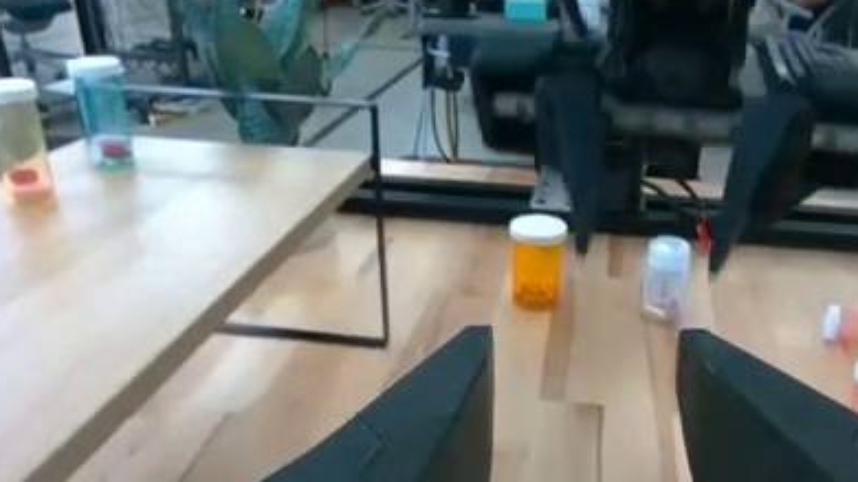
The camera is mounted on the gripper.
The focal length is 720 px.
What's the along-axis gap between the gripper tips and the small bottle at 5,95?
0.242 m.

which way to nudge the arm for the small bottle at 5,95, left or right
Left.

